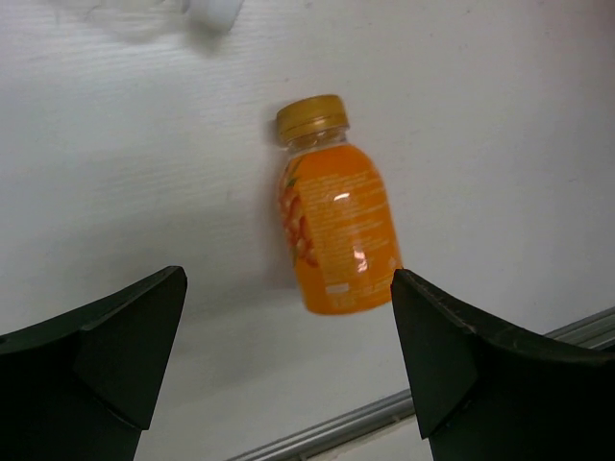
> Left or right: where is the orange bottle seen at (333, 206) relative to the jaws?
right
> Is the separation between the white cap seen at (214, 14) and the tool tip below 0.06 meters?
No
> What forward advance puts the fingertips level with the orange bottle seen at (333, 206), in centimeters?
5.1
